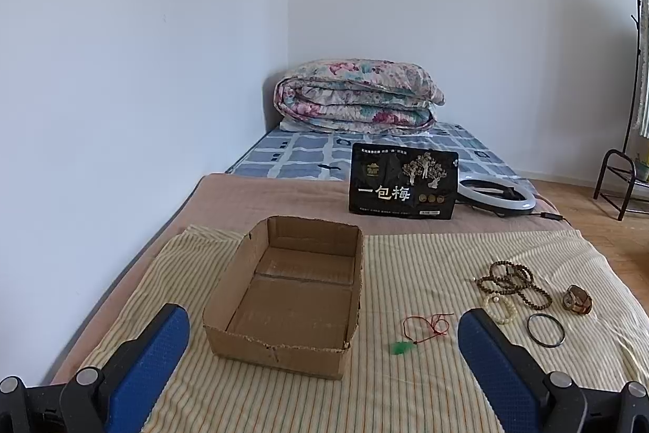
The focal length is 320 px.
<question>need width of the black pouch</question>
<answer>about 15.1 cm</answer>
<question>how far is the bed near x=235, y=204 from the black pouch near x=404, y=187 in real life</question>
<answer>about 37.6 cm</answer>
<question>Which lies at the greater depth: the striped sheet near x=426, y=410 or the black pouch?</question>
<answer>the black pouch</answer>
